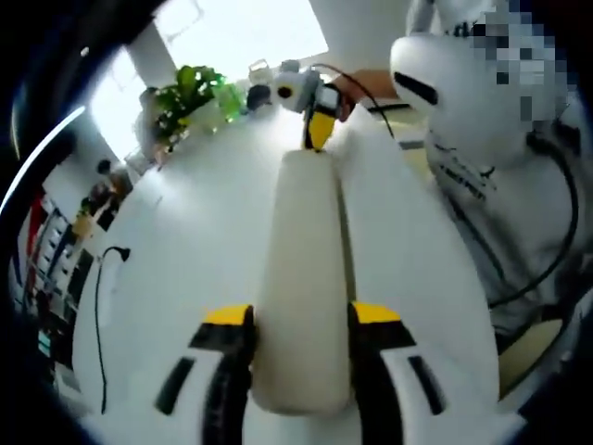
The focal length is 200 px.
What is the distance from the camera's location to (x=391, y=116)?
1791 millimetres

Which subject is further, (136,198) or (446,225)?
(136,198)

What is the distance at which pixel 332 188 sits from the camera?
0.159 m

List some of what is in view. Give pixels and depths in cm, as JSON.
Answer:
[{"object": "white table", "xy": [185, 278], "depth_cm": 21.1}]

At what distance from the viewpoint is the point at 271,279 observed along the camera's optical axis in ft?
0.370

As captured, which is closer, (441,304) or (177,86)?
(441,304)

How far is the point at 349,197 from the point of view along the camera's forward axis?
0.683ft

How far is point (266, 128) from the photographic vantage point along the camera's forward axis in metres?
0.453

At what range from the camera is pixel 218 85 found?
63.2 centimetres

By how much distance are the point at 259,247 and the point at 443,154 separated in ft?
0.761

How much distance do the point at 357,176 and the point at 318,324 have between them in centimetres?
18.1

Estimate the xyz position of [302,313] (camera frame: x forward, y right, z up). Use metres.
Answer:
(0.096, 0.000, -0.050)

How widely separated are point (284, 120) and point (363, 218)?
38.6 centimetres

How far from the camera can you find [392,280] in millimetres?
137

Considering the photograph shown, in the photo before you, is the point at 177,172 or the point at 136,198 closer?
the point at 177,172

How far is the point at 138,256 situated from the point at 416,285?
47.0 centimetres

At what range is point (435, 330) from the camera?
0.321 ft

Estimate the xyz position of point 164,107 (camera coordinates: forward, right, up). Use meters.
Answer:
(0.598, -0.626, 0.516)
